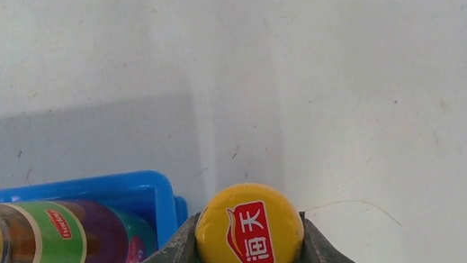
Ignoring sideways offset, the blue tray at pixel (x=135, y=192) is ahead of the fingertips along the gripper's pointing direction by 6 cm.
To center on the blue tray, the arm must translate left.
